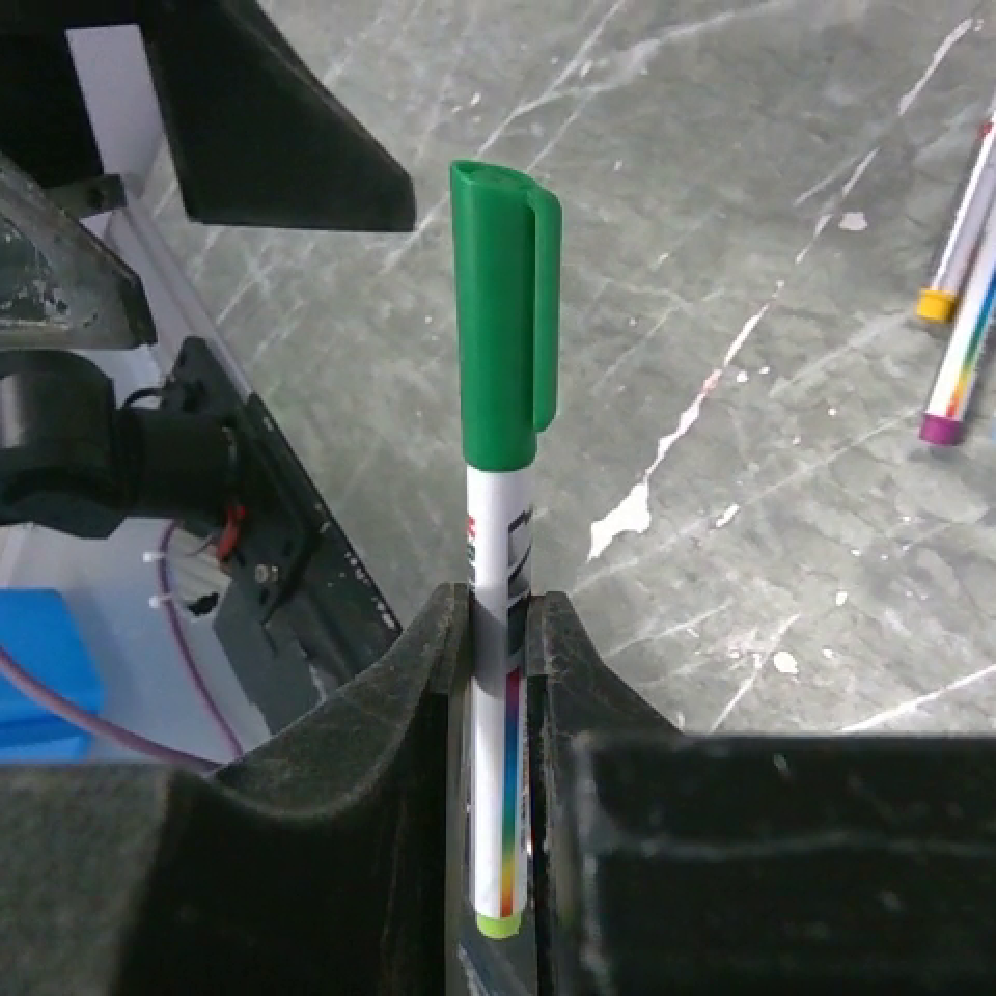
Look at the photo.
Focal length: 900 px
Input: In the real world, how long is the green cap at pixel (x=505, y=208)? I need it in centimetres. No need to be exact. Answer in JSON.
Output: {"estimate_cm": 4}
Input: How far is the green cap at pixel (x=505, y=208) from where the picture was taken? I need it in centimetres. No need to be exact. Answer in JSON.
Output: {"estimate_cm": 11}
